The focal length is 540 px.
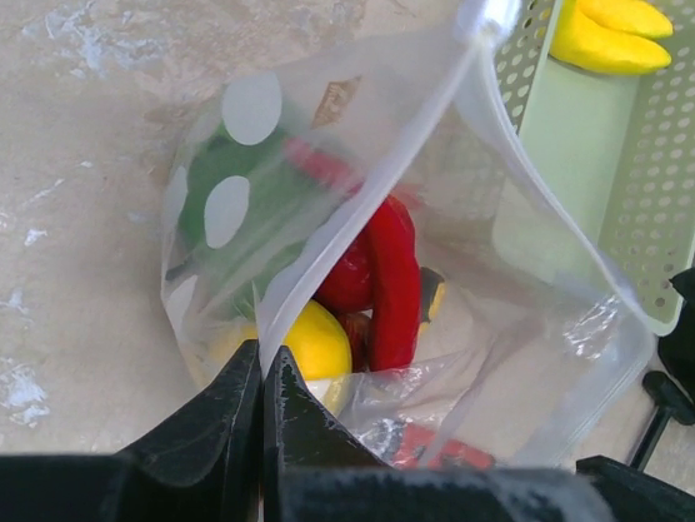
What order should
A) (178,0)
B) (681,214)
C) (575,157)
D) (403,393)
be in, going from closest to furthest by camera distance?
(403,393) → (178,0) → (681,214) → (575,157)

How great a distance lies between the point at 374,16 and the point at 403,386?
0.903 feet

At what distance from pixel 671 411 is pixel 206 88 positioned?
54.4 centimetres

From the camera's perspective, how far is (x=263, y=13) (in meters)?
0.36

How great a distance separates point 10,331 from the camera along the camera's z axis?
0.29m

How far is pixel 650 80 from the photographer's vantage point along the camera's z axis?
21.21 inches

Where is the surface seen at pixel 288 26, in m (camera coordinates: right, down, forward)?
(-0.041, -0.161, 0.368)

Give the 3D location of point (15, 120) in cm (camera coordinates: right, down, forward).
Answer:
(-18.7, -7.9, 28.6)

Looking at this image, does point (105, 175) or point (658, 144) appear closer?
point (105, 175)

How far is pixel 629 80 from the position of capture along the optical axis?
0.54m

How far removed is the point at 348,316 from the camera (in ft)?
0.93

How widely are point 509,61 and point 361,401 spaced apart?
278mm

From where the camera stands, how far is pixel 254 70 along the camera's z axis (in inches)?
14.05

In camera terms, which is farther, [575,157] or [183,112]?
[575,157]

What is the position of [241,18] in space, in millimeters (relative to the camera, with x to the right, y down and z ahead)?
(-70, -161, 351)

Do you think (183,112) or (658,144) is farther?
(658,144)

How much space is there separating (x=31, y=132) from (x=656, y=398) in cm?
60.5

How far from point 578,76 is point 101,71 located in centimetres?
41.0

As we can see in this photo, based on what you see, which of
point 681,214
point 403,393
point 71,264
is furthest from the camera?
point 681,214

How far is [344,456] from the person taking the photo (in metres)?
0.08

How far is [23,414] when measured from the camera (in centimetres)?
29.2

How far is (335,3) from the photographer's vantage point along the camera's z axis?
386mm

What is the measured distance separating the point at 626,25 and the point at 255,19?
1.074ft
